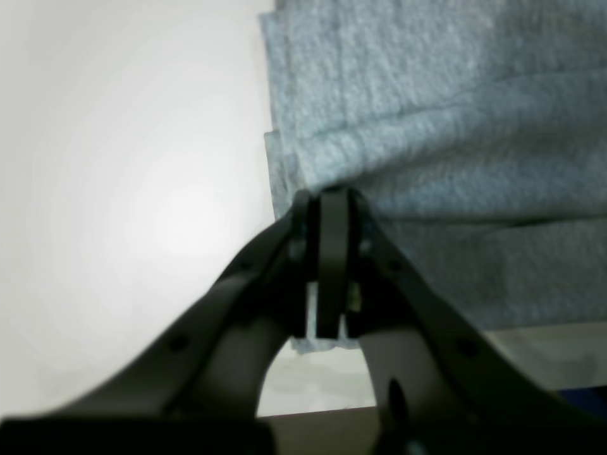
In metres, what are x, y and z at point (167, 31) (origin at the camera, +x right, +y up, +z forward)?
(-0.060, 0.088, 0.159)

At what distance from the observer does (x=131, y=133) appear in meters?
0.170

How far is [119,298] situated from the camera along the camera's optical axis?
0.187 metres

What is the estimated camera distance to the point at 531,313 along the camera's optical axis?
141 millimetres

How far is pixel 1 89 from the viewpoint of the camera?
0.564ft

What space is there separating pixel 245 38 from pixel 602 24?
0.147m

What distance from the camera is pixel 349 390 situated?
18.2 centimetres

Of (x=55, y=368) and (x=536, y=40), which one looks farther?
(x=55, y=368)

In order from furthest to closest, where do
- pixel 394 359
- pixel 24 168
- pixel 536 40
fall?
1. pixel 24 168
2. pixel 536 40
3. pixel 394 359

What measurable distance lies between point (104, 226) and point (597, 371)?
0.820ft

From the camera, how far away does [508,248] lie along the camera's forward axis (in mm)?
139

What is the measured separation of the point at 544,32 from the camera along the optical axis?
12.8 centimetres

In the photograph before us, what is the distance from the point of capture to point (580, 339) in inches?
5.82

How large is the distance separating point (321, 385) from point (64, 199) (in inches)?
6.34

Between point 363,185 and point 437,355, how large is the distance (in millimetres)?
85

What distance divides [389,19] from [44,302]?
21.7 centimetres

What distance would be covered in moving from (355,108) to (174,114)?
0.087m

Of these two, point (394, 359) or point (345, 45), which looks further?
point (345, 45)

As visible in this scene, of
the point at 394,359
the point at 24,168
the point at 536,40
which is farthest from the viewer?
the point at 24,168

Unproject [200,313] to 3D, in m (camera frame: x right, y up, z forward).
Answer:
(-0.020, -0.017, 0.071)

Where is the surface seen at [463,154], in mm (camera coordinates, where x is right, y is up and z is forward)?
(64, 29, 132)

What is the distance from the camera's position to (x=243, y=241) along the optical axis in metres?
0.175

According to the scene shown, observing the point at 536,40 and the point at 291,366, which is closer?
the point at 536,40
